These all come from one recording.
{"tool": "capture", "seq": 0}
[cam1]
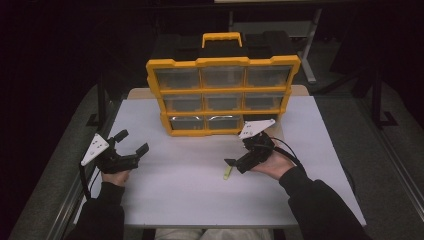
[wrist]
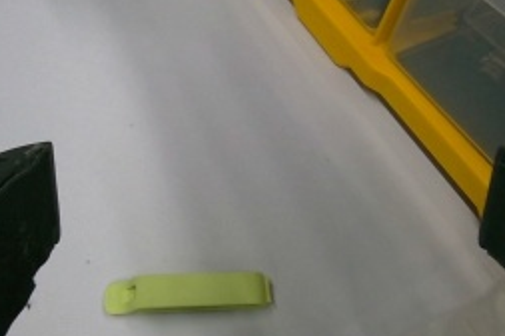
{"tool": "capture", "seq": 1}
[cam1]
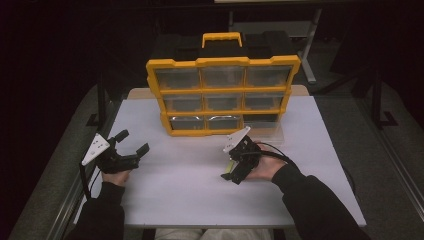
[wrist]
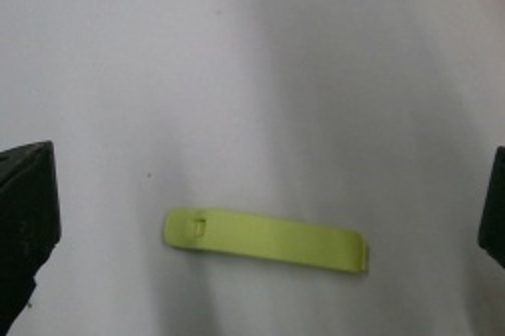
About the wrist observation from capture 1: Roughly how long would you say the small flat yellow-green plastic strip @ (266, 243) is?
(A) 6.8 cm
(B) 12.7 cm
A
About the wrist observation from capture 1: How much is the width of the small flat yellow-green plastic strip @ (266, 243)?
1.4 cm
